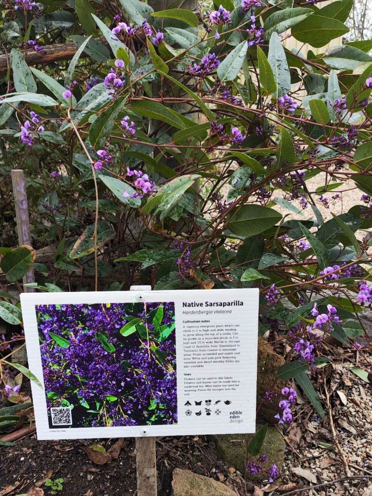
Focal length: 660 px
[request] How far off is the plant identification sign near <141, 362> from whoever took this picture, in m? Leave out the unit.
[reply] 0.835
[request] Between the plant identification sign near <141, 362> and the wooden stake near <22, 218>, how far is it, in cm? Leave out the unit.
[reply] 32.4
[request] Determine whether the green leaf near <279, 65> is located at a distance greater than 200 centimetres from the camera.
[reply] No
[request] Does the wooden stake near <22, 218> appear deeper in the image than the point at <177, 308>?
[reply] Yes
